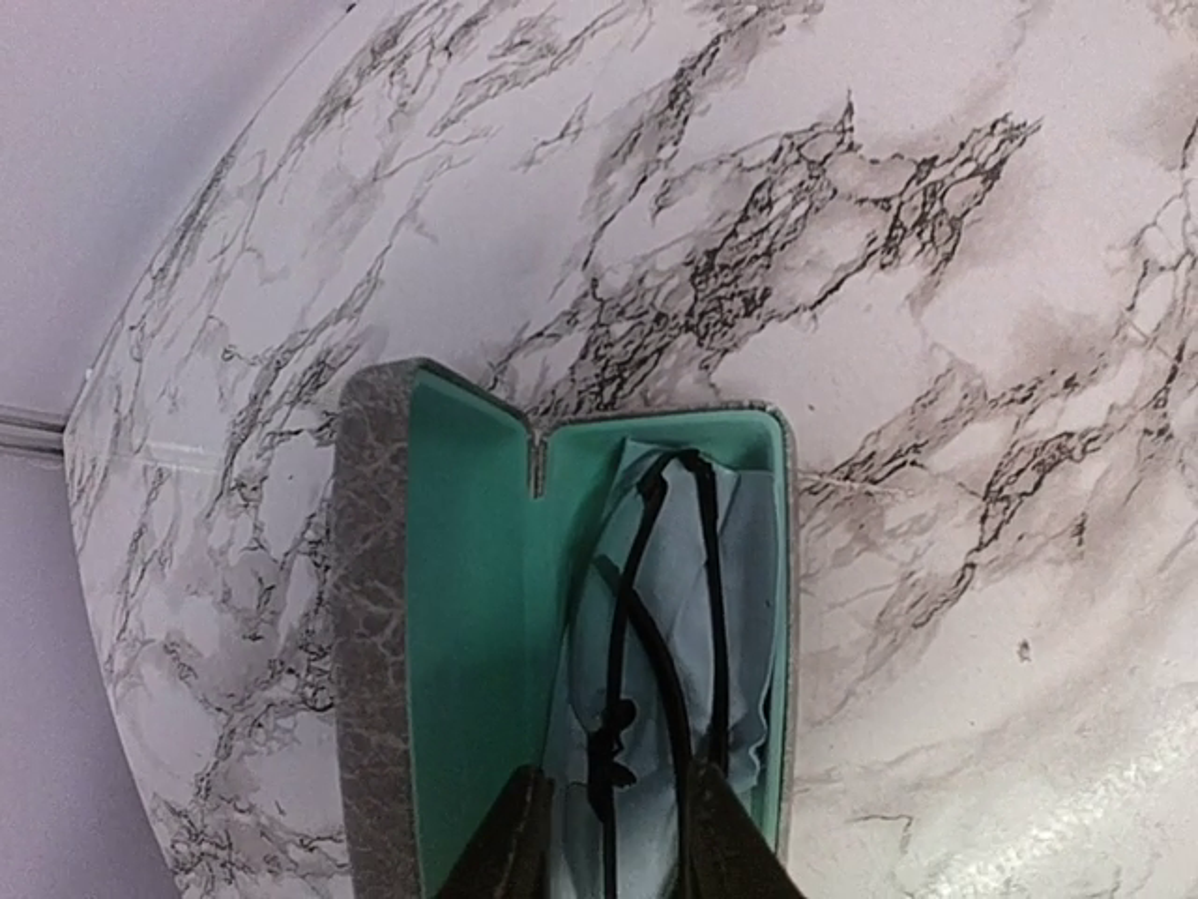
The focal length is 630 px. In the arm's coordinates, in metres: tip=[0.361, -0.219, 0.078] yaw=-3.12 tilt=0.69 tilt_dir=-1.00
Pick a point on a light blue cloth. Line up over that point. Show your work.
Light blue cloth: pixel (671, 579)
Spot straight below the gripper: (712, 709)
Error right in the picture ≈ -0.009 m
Error up in the picture ≈ 0.033 m
Picture right, in the arm's axes = (cos(yaw), sin(yaw)) = (cos(-3.12), sin(-3.12)) = (-1.000, -0.022)
Picture up, in the arm's axes = (-sin(yaw), cos(yaw)) = (0.022, -1.000)
Move = error right × picture right + error up × picture up = -0.009 × (-1.000, -0.022) + 0.033 × (0.022, -1.000) = (0.010, -0.033) m
Goal = tip + move = (0.361, -0.219) + (0.010, -0.033) = (0.371, -0.252) m
Distance to move = √(0.010² + (-0.033)²) = 0.034 m
Already lined up (within 0.02 m)? 0.034 ≥ 0.02, so no
